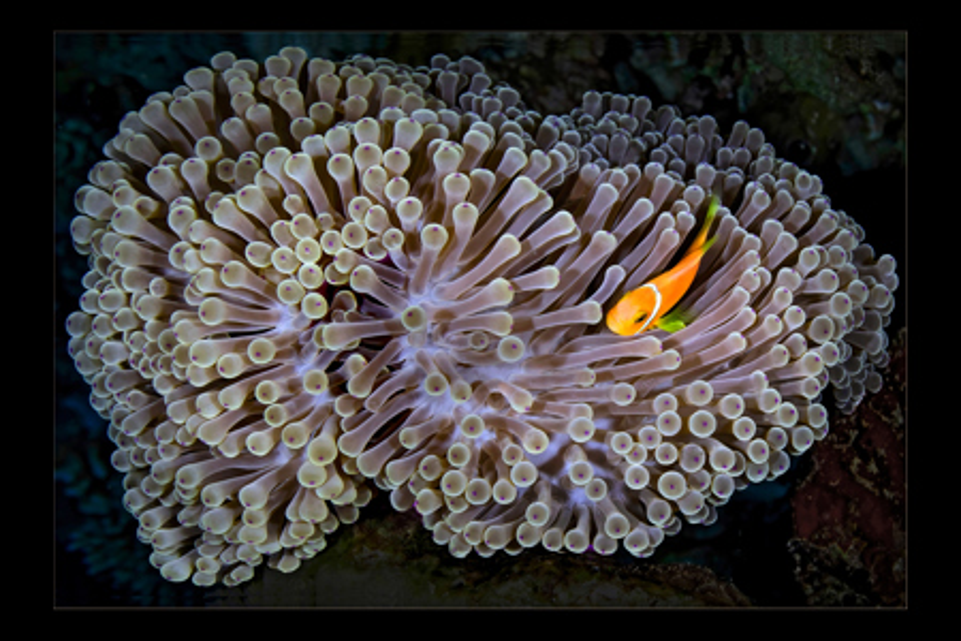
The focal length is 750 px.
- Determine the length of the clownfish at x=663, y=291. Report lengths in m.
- around 0.090 m
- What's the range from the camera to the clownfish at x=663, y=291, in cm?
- around 41.3 cm
